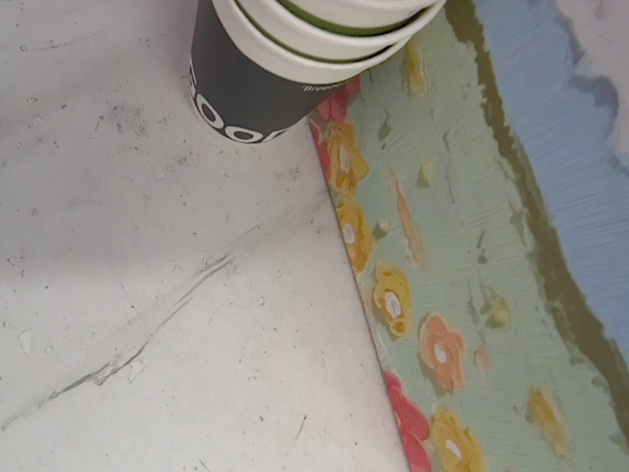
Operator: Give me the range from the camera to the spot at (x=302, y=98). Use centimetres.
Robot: Approx. 22.6 cm
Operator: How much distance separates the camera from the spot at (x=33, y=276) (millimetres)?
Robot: Approx. 235 mm
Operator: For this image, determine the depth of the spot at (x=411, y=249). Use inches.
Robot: Approx. 10.2 in
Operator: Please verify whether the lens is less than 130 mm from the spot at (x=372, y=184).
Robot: Nope
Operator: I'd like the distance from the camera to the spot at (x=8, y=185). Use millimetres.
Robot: Approx. 239 mm
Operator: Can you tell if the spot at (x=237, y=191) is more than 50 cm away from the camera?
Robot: Nope
